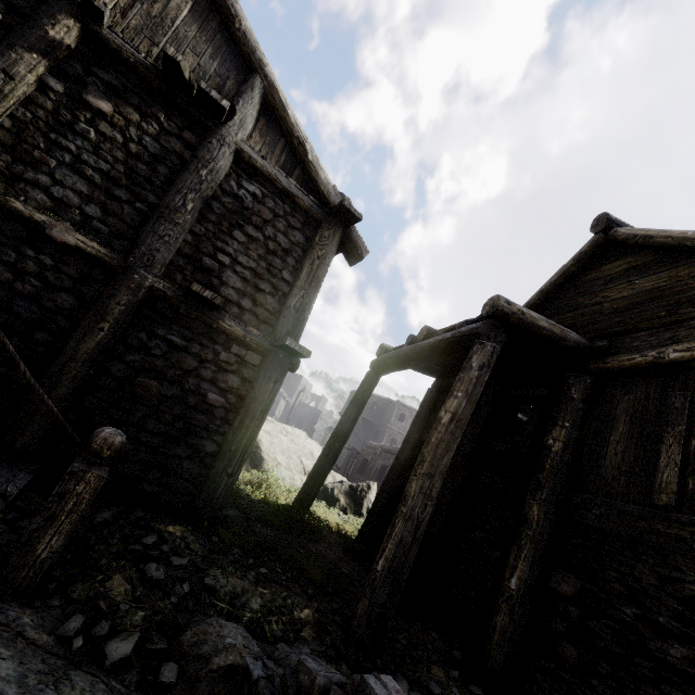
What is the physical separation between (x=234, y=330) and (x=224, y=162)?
2.84 m

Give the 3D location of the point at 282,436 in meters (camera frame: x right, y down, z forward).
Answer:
(-2.77, 3.79, 14.88)

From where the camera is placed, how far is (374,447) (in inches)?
808

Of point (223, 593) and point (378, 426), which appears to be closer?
point (223, 593)

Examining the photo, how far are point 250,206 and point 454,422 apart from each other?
16.1ft

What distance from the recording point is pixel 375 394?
37.4 metres

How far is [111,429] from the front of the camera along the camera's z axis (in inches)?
121

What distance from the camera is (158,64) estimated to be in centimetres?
549

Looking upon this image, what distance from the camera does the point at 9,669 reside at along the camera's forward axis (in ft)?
6.84

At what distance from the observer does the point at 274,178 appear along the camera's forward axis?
20.8 feet

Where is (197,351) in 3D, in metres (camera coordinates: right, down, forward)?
(-2.35, 0.06, 5.43)

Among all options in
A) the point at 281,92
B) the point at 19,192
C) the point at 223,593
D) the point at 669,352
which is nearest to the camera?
the point at 223,593

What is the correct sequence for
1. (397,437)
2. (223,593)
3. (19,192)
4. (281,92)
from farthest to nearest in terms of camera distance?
(397,437) > (281,92) > (19,192) > (223,593)

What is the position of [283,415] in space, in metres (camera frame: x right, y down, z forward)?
(-11.49, 12.28, 62.88)

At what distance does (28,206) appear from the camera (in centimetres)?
443

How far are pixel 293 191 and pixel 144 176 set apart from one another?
8.00ft

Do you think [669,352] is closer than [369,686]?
No

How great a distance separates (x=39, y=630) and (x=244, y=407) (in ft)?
11.3

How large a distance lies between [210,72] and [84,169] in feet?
9.30

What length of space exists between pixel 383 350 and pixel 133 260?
638 centimetres

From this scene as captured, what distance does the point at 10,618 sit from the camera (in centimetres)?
243

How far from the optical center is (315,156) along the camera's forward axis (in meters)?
6.80

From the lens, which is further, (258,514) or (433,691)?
(258,514)
